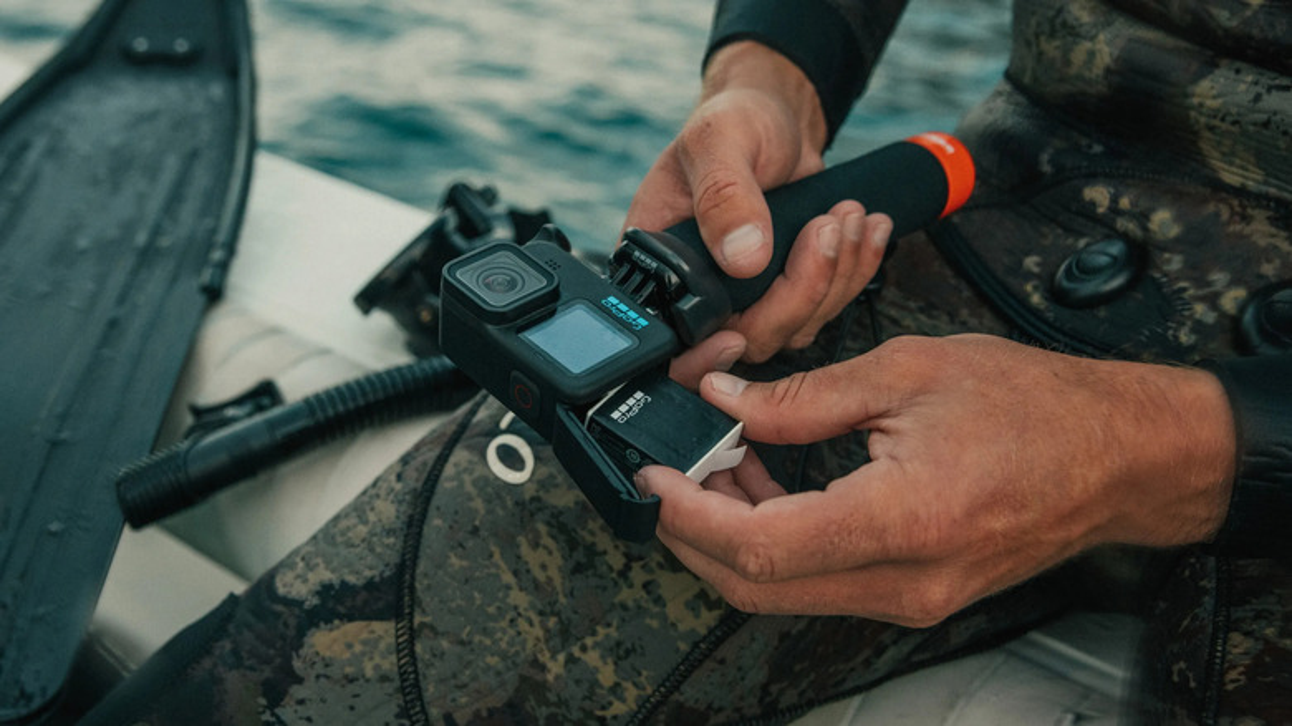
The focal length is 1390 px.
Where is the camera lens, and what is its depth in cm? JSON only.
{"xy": [502, 279], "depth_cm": 39.4}
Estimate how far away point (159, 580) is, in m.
0.572
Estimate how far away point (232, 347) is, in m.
0.634
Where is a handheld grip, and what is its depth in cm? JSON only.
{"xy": [862, 179], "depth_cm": 45.9}
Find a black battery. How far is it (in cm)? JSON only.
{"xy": [665, 428], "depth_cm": 38.8}
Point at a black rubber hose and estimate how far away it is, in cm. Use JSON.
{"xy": [282, 436], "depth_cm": 55.1}
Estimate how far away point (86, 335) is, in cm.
62.3
